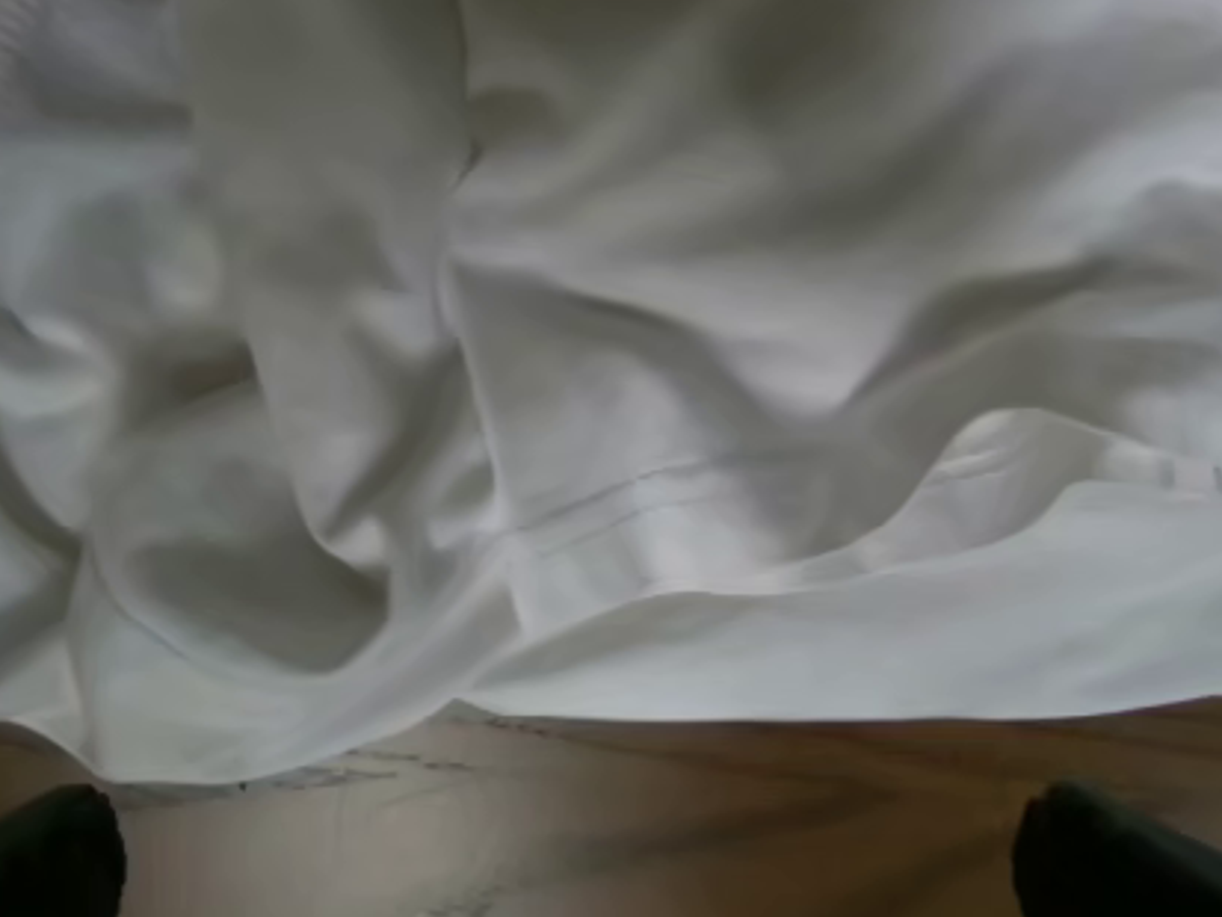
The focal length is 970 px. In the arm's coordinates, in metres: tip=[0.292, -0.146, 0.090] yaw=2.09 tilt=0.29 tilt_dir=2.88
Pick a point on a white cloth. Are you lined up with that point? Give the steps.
White cloth: at (575, 338)
Going straight down, the gripper lands at: (464, 537)
Offset right in the picture ≈ 0.022 m
Offset up in the picture ≈ 0.039 m
Picture right, in the arm's axes = (cos(yaw), sin(yaw)) = (cos(2.09), sin(2.09)) = (-0.496, 0.868)
Picture up, in the arm's axes = (-sin(yaw), cos(yaw)) = (-0.868, -0.496)
Move = offset right × picture right + offset up × picture up = 0.022 × (-0.496, 0.868) + 0.039 × (-0.868, -0.496) = (-0.045, 0.000) m
Target = tip + move = (0.292, -0.146) + (-0.045, 0.000) = (0.247, -0.146) m
Distance to move = √((-0.045)² + 0.000²) = 0.045 m
Lined up (within 0.02 m)? 0.045 ≥ 0.02, so no
